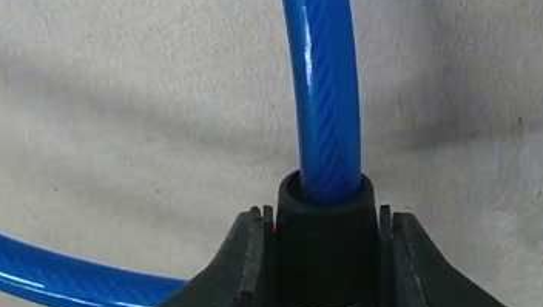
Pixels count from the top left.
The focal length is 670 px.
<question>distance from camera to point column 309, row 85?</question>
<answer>About 122 millimeters from the camera.</answer>
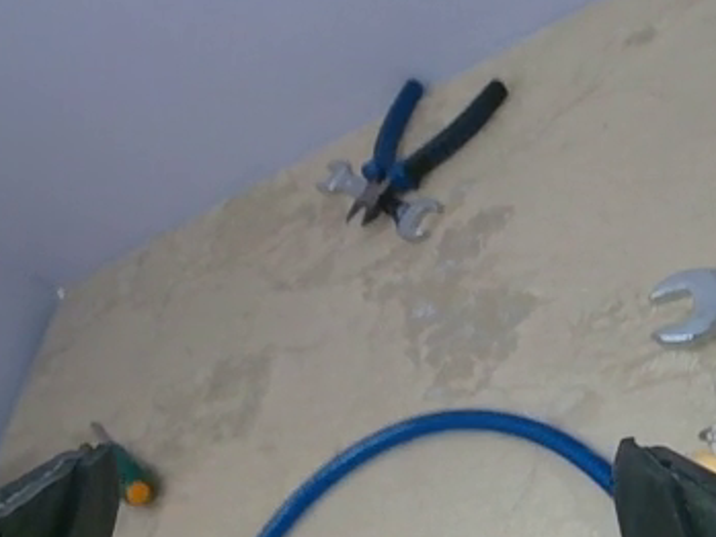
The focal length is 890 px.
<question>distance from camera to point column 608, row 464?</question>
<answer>About 427 millimeters from the camera.</answer>
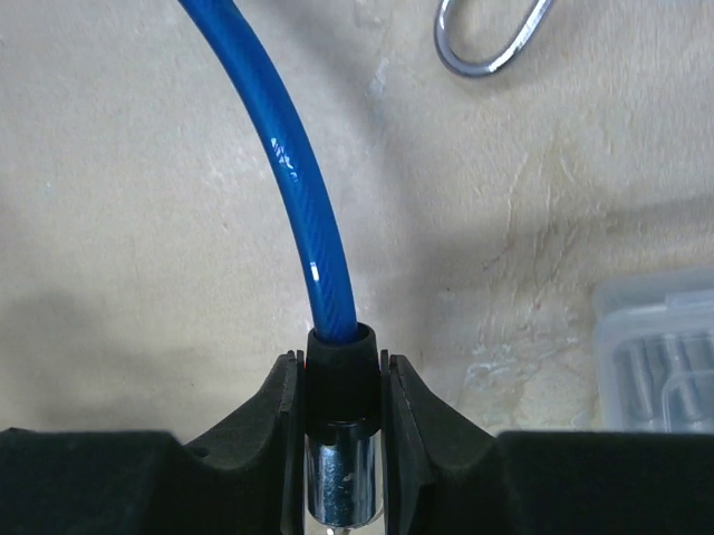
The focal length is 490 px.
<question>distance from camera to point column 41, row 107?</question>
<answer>About 194 millimeters from the camera.</answer>
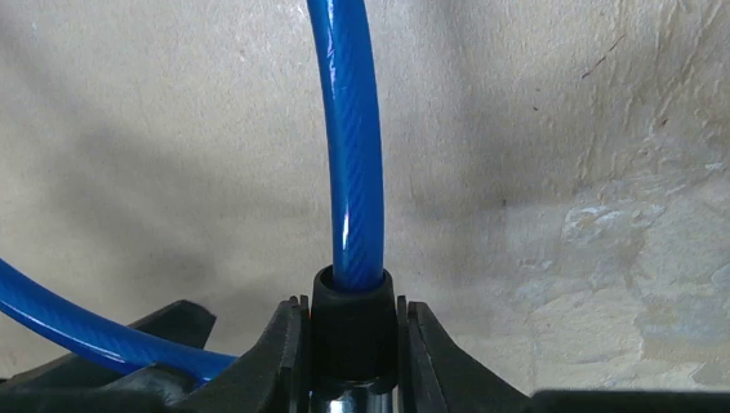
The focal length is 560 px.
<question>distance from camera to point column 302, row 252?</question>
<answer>About 206 millimeters from the camera.</answer>
